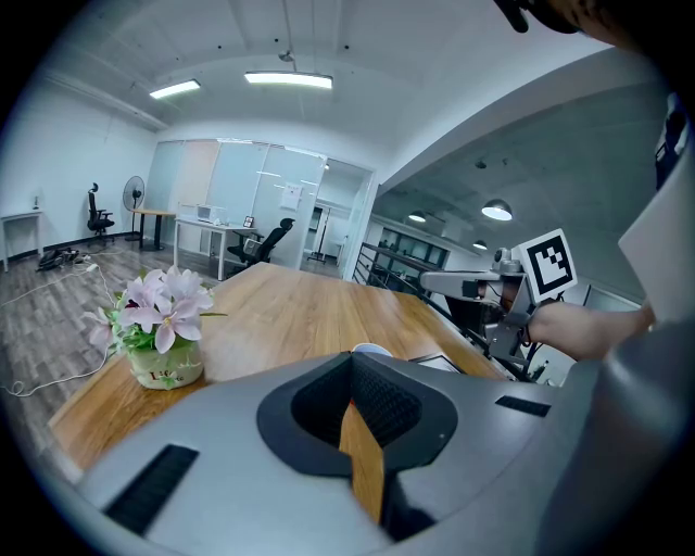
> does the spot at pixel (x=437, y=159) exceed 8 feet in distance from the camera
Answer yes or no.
No.
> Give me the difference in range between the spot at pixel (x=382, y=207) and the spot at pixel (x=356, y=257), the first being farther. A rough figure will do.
5 feet.
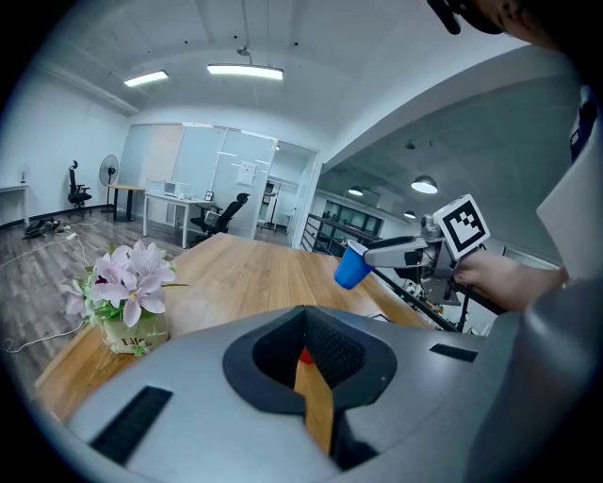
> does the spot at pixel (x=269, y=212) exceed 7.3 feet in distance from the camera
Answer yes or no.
Yes.
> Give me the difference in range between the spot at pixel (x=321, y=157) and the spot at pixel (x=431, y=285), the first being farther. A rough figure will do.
9 feet.
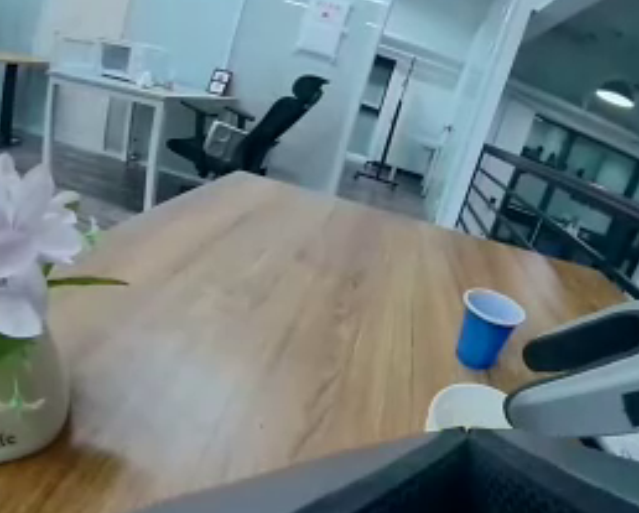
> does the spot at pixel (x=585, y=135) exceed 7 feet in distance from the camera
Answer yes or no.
Yes.
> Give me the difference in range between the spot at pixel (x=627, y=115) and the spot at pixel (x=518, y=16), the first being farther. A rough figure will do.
4 feet.
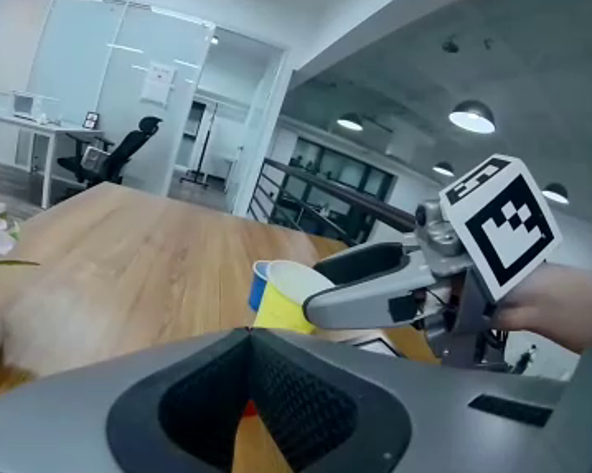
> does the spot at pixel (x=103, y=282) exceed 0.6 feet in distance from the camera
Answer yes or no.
Yes.
